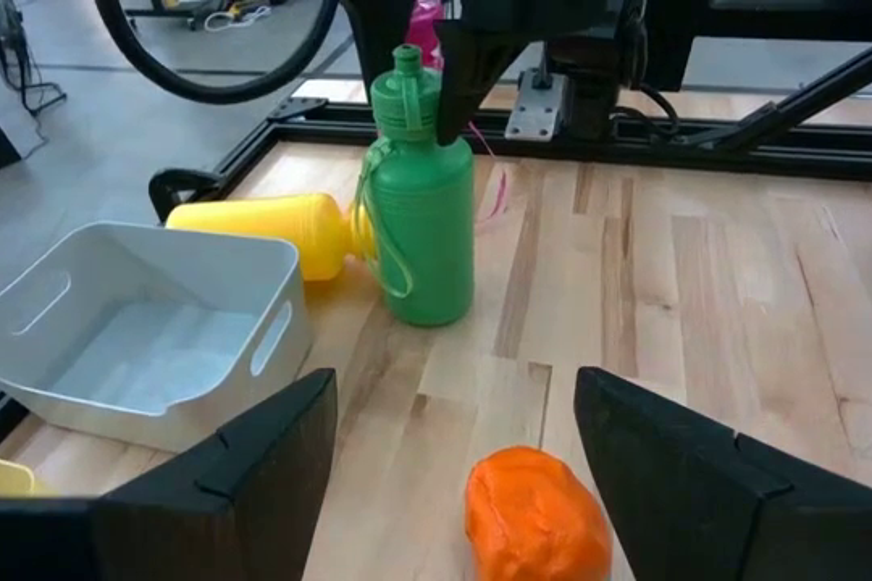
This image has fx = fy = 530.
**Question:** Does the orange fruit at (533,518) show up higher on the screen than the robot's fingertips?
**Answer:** No.

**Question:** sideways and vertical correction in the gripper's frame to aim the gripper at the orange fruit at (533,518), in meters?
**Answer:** To line the gripper up with the orange fruit at (533,518) in its own frame, it should move 0.044 meters right and 0.118 meters down.

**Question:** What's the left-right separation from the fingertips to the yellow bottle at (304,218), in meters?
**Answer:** Should be 0.096 meters left.

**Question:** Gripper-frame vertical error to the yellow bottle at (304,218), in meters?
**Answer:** The TCP, moving up or down in the end effector's frame to center on the yellow bottle at (304,218), needs to go 0.028 meters down.

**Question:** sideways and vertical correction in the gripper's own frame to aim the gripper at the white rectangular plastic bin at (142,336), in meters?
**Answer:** The alignment correction needed for the white rectangular plastic bin at (142,336) in the gripper frame is 0.226 meters left and 0.118 meters down.

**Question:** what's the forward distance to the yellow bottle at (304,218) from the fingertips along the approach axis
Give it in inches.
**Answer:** 12.2 inches in the pointing direction.

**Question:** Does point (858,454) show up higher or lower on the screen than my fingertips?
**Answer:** Point (858,454) is lower in the photo.

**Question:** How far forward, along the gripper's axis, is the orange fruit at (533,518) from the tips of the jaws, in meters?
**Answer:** Still 0.089 meters.

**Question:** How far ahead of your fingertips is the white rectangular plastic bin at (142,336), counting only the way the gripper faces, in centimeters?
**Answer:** The white rectangular plastic bin at (142,336) is 28.3 centimeters ahead.

